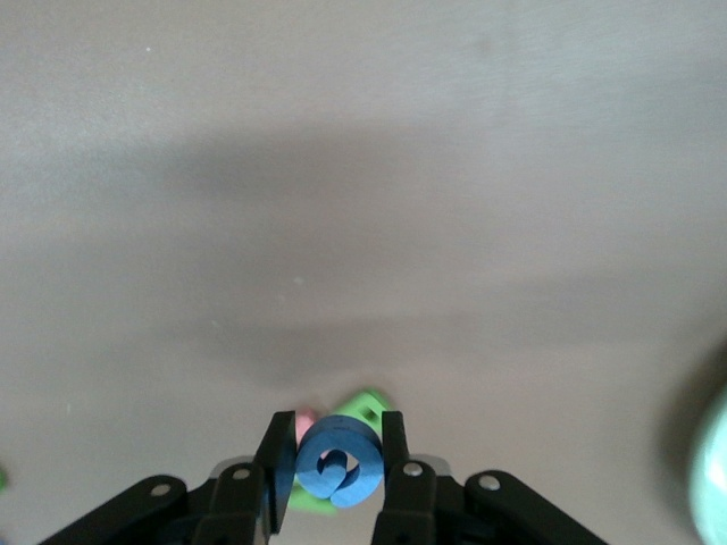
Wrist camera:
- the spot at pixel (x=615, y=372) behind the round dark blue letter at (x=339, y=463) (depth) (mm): 91
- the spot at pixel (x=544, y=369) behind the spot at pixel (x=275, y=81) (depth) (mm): 40
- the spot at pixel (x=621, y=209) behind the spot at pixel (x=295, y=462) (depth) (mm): 61
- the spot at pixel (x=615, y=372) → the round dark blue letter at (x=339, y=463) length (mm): 172
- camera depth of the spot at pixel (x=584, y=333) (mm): 232
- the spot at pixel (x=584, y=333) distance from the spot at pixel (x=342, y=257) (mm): 134
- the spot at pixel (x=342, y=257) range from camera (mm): 226
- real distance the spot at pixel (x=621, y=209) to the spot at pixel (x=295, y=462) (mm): 186
